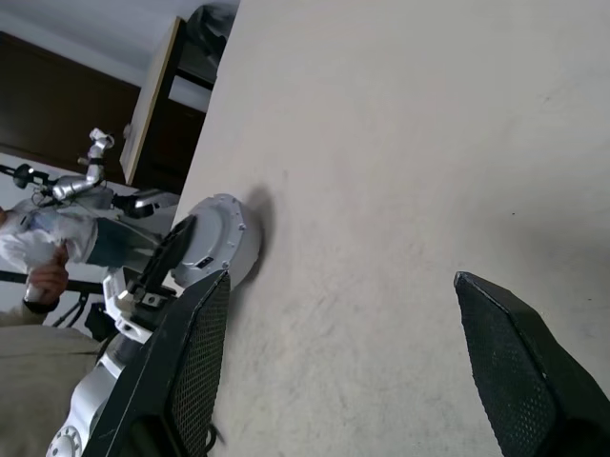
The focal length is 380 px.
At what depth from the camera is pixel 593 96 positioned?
0.153m

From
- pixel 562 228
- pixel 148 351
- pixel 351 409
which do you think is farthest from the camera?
pixel 351 409

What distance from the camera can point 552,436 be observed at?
0.063m

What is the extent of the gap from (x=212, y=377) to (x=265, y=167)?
1.028 ft

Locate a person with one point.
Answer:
[34, 257]

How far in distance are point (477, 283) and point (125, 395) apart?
0.081 m

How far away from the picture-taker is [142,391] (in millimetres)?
63

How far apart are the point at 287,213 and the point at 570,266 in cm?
21.4

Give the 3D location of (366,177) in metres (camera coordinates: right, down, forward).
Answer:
(0.042, -0.033, 0.254)

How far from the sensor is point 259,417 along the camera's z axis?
0.263 m

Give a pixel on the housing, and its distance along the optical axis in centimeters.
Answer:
[221,238], 31.9 centimeters

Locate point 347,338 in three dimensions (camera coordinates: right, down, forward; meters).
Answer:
(0.025, 0.066, 0.222)

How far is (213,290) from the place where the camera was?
0.091m

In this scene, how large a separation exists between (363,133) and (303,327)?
14.2 cm

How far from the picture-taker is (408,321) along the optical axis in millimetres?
191

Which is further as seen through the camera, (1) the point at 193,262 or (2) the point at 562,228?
(1) the point at 193,262

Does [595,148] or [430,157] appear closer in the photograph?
[595,148]

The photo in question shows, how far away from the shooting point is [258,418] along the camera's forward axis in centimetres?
26.4

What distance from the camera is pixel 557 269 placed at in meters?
0.142
